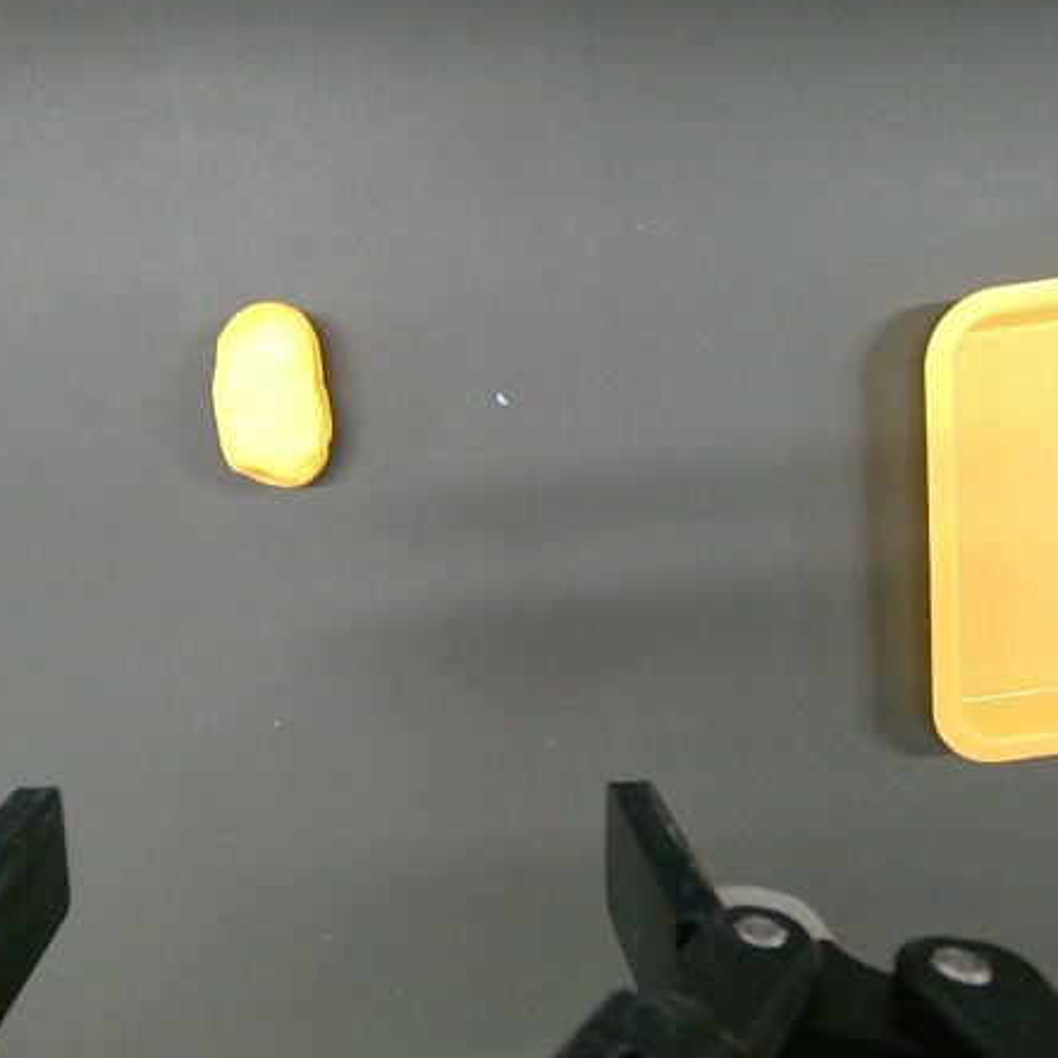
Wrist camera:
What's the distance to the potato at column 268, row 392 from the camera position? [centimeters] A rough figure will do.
Depth: 45 cm.
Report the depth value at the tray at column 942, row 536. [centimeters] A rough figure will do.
Depth: 49 cm.
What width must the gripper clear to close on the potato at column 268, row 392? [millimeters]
Approximately 60 mm.
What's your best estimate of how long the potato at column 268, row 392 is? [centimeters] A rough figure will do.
That's around 9 cm.
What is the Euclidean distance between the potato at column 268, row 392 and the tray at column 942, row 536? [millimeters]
361 mm or so.
